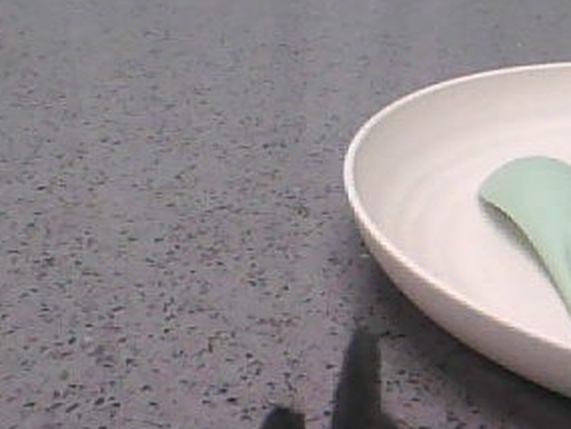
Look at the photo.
<question>How much distance separates the camera from pixel <85, 281>?
[1] 20.6 inches [2] 6.7 inches [3] 3.8 inches [4] 11.7 inches</question>
<answer>4</answer>
<question>Which of pixel <433, 183> and pixel <287, 115> is at the greater distance from the camera?
[1] pixel <287, 115> [2] pixel <433, 183></question>
<answer>1</answer>
<question>How far apart, point to point, are pixel <395, 327> and pixel <171, 133>?
[1] 6.7 inches [2] 4.7 inches [3] 13.4 inches [4] 9.5 inches</question>
<answer>1</answer>
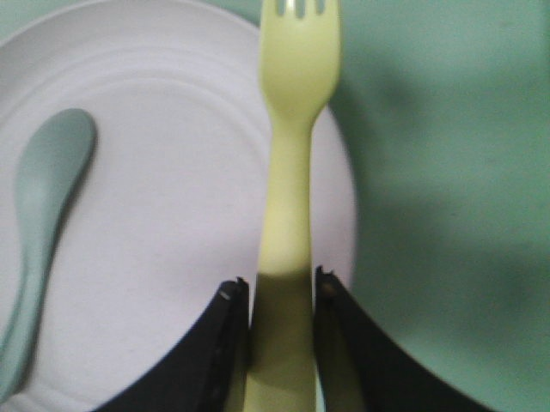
<question>How much distance separates the camera from the pale-yellow plastic fork near <292, 154>?
[1] 4.8 inches [2] 3.2 inches</question>
<answer>1</answer>
<question>Which of pixel <20, 294> and pixel <490, 275> is at the greater distance from the camera?
[1] pixel <490, 275> [2] pixel <20, 294></question>
<answer>2</answer>
<question>How far apart, point to point, are the pale-yellow plastic fork near <292, 154> and pixel <354, 127>?
[1] 7.6 inches [2] 3.6 inches [3] 5.2 inches [4] 11.1 inches</question>
<answer>2</answer>
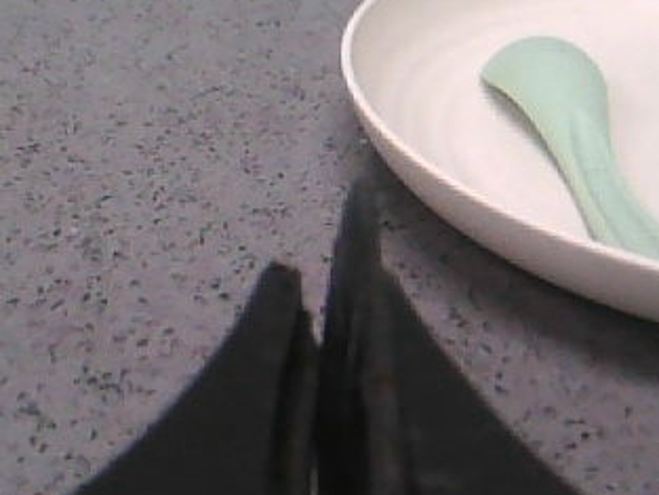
<question>How much distance separates the camera from pixel <274, 253>?
[1] 5.5 inches [2] 19.4 inches [3] 10.4 inches</question>
<answer>3</answer>
<question>Which of pixel <60, 85> and pixel <565, 207> is at the greater distance from the camera?
[1] pixel <60, 85> [2] pixel <565, 207></question>
<answer>1</answer>
<question>How far apart, point to point, are pixel <565, 207> and pixel <346, 173>?
[1] 2.5 inches [2] 3.6 inches [3] 5.4 inches [4] 1.7 inches</question>
<answer>1</answer>
